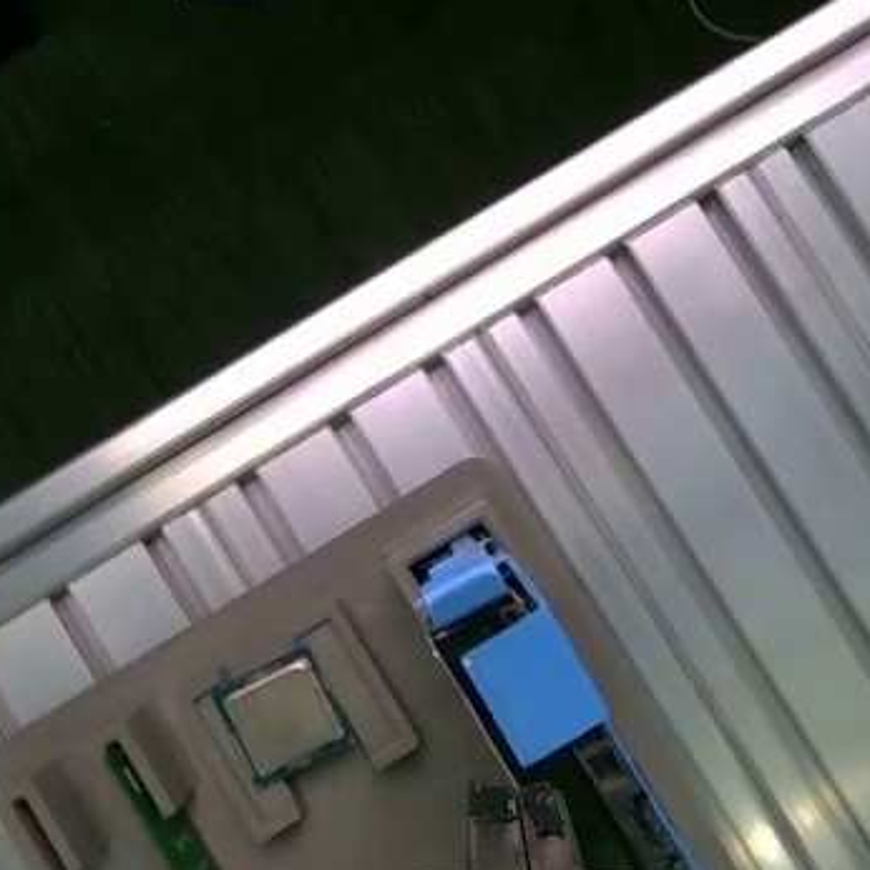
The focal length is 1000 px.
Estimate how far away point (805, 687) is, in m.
0.36
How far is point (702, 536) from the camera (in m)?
0.36
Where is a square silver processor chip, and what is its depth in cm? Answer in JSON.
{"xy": [282, 717], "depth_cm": 33.7}
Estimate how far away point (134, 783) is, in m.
0.32
